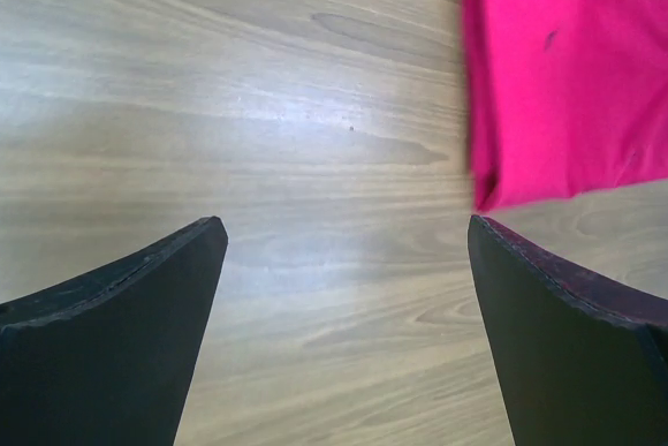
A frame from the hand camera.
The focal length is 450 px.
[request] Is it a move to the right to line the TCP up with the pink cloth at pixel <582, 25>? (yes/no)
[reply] yes
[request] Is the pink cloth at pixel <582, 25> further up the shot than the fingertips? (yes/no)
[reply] yes
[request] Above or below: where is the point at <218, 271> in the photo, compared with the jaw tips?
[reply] below
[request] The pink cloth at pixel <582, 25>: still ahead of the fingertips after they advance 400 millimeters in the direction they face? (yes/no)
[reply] no
